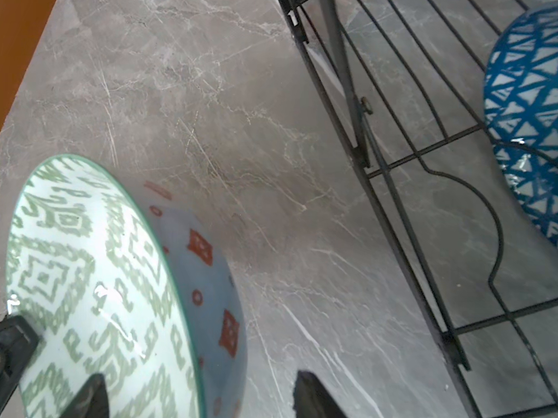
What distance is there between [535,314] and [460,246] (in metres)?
0.044

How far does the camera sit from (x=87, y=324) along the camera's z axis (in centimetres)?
14.8

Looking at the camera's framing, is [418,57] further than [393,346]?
Yes

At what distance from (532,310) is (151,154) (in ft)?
0.946

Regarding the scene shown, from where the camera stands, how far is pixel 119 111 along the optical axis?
36.6 cm

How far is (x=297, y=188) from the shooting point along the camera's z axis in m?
0.286

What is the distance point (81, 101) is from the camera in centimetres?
39.2

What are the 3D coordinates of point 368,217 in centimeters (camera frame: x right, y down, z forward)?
(5.6, 0.4, 26.6)

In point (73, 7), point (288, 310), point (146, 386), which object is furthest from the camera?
point (73, 7)

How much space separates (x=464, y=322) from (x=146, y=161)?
10.60 inches

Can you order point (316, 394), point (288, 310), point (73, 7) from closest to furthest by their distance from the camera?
point (316, 394), point (288, 310), point (73, 7)

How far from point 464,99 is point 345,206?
0.323 ft

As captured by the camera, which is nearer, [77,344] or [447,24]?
[77,344]

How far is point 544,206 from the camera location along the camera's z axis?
0.229 m

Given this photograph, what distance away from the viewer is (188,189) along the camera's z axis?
1.032 feet

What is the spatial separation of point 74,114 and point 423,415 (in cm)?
41.1

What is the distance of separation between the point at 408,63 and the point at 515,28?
3.94 inches

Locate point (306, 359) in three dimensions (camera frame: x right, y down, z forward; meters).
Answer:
(0.014, 0.090, 0.255)

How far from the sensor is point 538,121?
228 millimetres

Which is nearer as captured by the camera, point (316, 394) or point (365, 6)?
point (316, 394)

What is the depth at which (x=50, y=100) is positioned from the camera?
0.411m

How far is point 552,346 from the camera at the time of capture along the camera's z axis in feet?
0.739

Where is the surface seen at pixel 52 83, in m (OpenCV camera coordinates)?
(-0.292, -0.151, 0.418)
